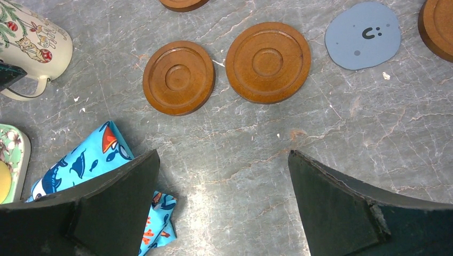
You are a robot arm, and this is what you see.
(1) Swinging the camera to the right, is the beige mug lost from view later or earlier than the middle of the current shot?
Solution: earlier
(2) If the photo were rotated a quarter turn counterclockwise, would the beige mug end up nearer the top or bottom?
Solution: bottom
